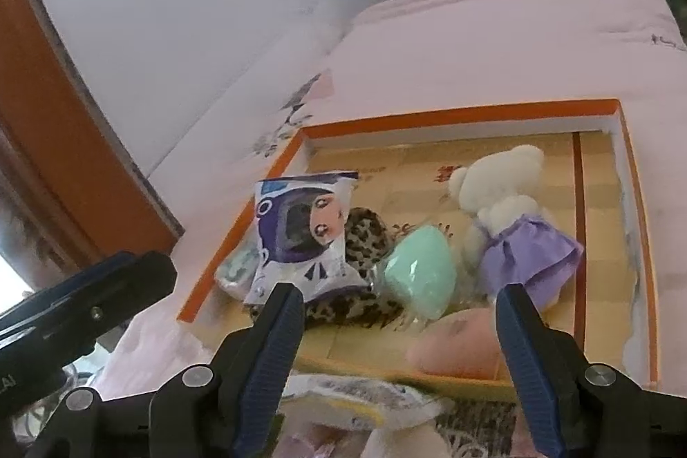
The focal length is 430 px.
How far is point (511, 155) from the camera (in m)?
0.264
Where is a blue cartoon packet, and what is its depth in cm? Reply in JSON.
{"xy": [300, 234], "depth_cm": 25.6}
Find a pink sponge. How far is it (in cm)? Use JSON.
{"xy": [456, 348], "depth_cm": 18.7}
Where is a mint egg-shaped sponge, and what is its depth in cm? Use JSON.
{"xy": [421, 272], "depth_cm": 22.5}
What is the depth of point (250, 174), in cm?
44.5
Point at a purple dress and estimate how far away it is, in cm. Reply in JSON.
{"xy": [528, 258], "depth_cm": 21.8}
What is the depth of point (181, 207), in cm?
41.4
